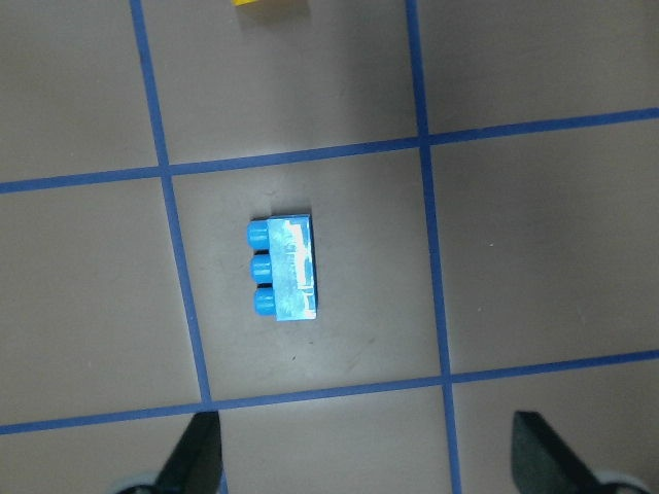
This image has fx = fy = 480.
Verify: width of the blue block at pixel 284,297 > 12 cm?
no
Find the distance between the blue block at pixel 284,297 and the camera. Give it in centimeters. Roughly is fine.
43 cm
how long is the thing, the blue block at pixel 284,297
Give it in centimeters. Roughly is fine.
9 cm
